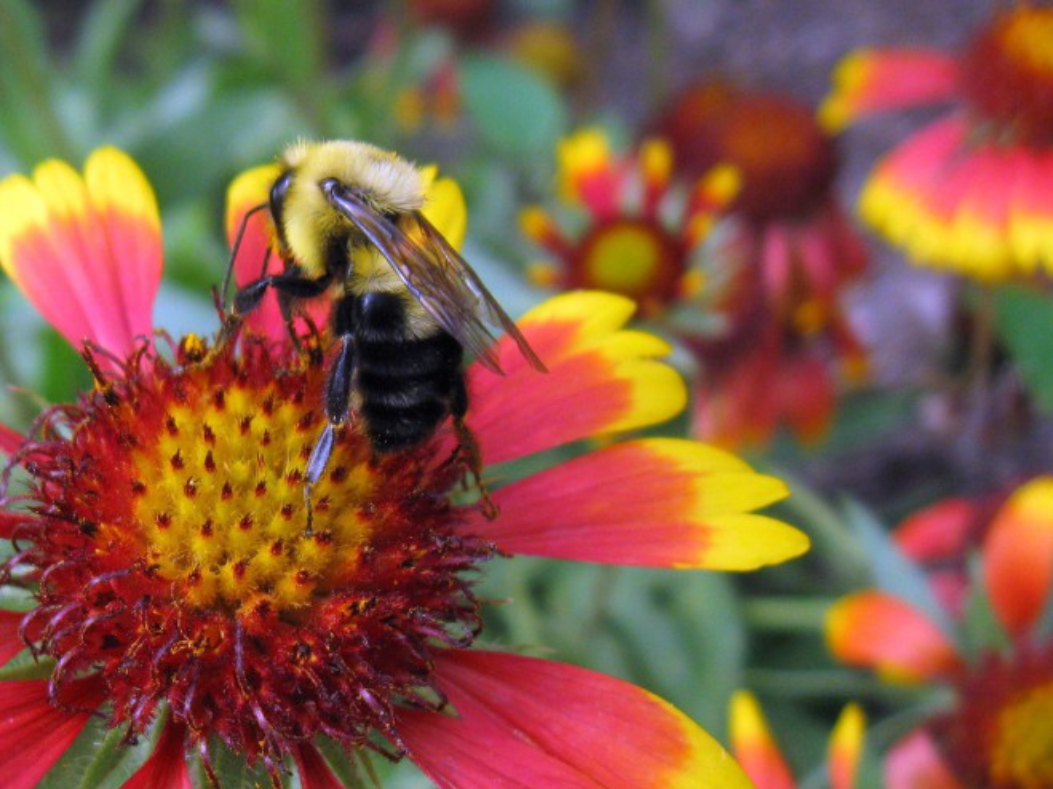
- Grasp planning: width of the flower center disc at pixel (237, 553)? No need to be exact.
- 25 millimeters
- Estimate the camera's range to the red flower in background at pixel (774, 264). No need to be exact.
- 179 millimeters
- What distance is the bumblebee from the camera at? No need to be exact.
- 101 millimeters
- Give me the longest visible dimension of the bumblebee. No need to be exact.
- 20 millimeters
